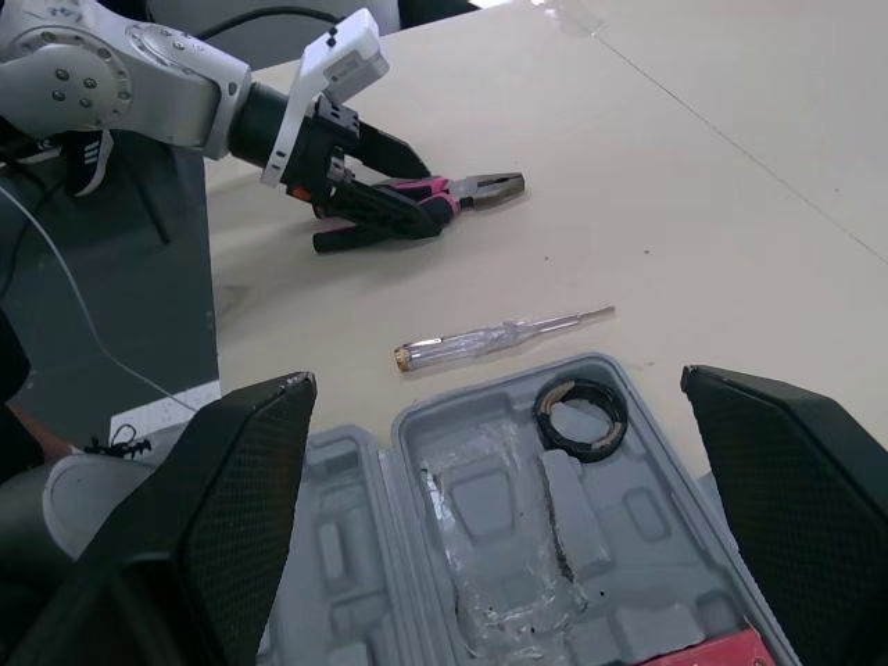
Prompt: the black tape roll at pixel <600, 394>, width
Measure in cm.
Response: The black tape roll at pixel <600, 394>: about 4.4cm.

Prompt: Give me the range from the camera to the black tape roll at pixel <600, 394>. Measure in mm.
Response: About 274mm from the camera.

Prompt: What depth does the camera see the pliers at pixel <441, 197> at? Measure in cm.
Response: It's roughly 38.1cm from the lens.

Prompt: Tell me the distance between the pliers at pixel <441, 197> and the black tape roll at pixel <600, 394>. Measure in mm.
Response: My estimate is 184mm.

